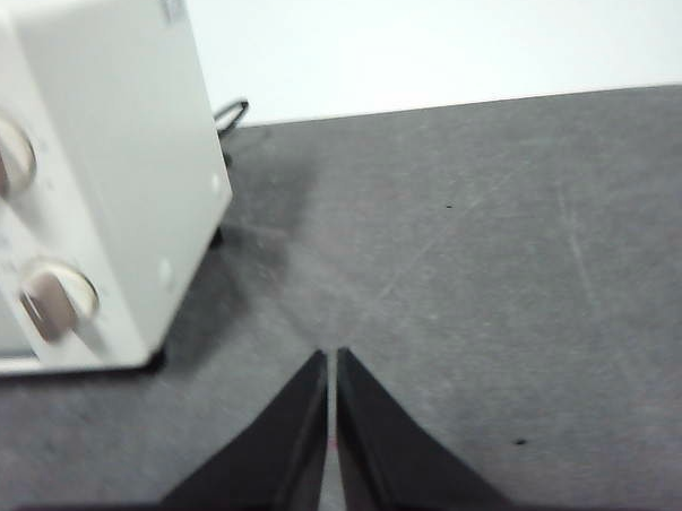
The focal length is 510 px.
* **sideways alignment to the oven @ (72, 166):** 11.1 centimetres left
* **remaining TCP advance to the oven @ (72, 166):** 11.3 centimetres
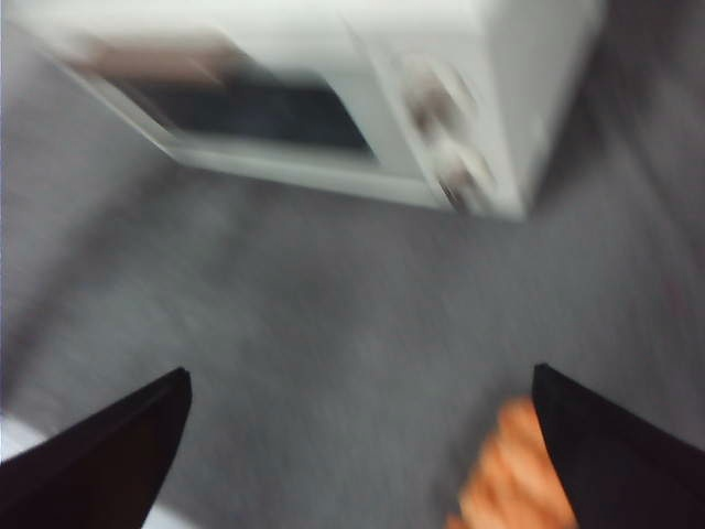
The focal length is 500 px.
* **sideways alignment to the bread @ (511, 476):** 7.7 centimetres right
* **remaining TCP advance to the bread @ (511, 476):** 9.7 centimetres
